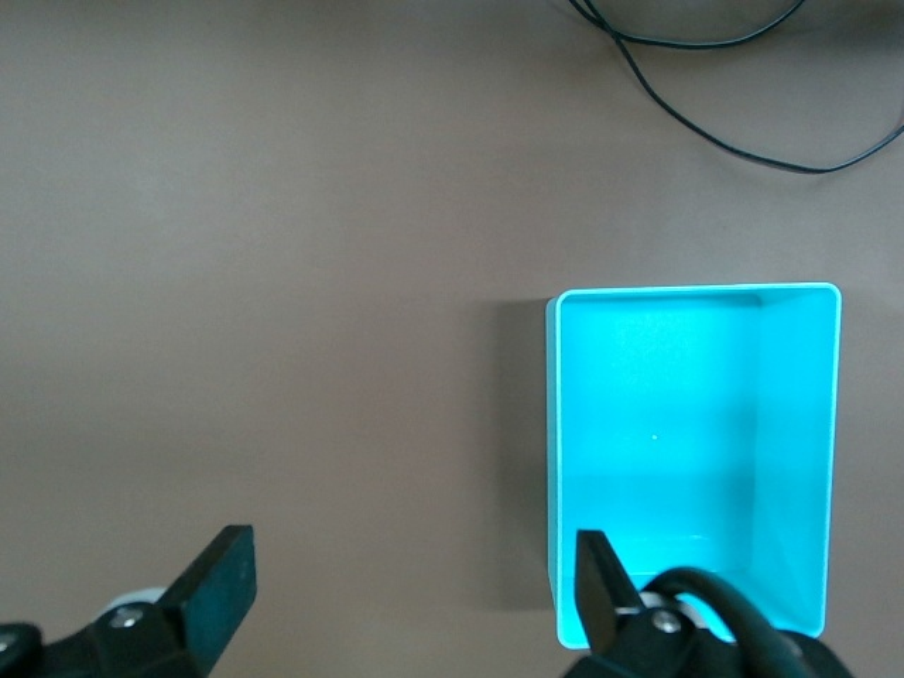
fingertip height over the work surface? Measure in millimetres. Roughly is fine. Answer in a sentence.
The tool tip's height over the work surface is 391 mm.

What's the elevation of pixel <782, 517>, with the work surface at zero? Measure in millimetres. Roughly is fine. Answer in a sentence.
Relative to the work surface, the height of pixel <782, 517> is 46 mm.

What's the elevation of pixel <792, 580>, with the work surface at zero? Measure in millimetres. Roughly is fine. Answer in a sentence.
Relative to the work surface, the height of pixel <792, 580> is 74 mm.

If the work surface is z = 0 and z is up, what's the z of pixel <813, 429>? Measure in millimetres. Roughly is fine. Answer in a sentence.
Relative to the work surface, the height of pixel <813, 429> is 77 mm.

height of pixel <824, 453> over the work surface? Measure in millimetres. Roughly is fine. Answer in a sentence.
Measured up from the work surface, pixel <824, 453> is at 92 mm.

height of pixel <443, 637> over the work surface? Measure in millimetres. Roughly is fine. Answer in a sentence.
Relative to the work surface, the height of pixel <443, 637> is 0 mm.

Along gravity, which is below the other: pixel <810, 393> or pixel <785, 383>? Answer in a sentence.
The one that's lower is pixel <785, 383>.

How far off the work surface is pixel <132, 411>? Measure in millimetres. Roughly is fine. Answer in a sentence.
Measured up from the work surface, pixel <132, 411> is at 0 mm.

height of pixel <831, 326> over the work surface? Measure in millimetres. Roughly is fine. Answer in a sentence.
Pixel <831, 326> is 94 mm above the work surface.

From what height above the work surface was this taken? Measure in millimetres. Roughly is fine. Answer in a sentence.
The camera is 549 mm above the work surface.

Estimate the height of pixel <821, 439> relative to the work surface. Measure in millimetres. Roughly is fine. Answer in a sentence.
Pixel <821, 439> is 85 mm above the work surface.

